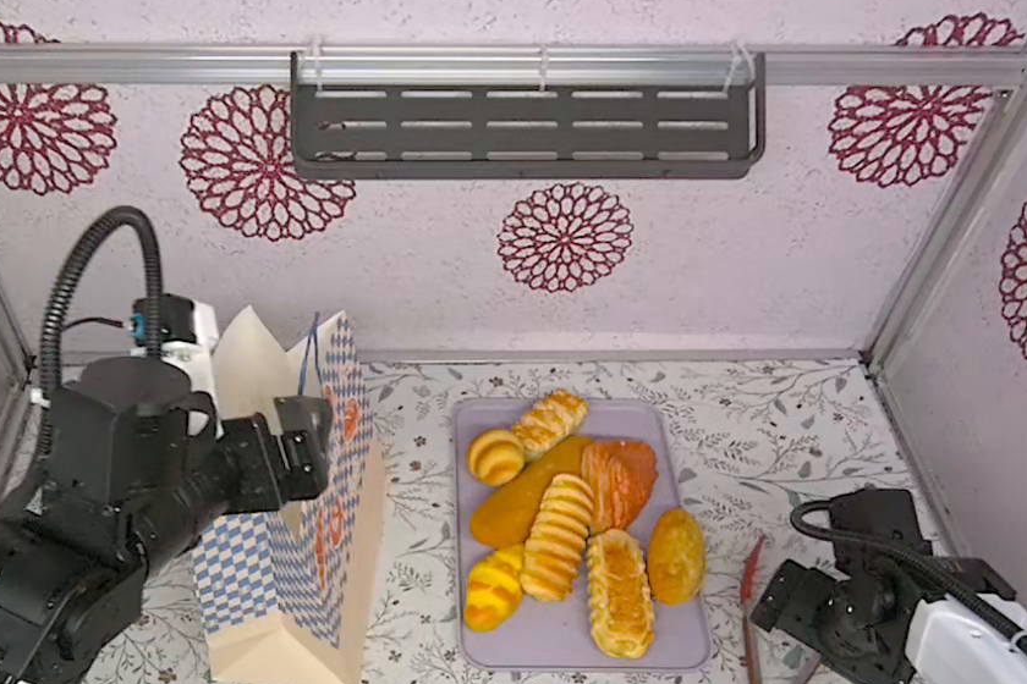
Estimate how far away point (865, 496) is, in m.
0.709
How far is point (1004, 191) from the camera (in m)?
1.040
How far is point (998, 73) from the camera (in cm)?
95.4
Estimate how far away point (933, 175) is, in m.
1.081
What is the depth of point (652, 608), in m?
0.957
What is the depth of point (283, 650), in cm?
91.9
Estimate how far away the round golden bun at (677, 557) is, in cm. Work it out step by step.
Actual size ≈ 10.8 cm
Endpoints: (677, 508), (677, 606)
Apparent size = 606 - 508 = 98 px
Focal length ≈ 910 px
Distance = focal length × actual size / apparent size = 910 × 10.8 / 98 = 100.3 cm
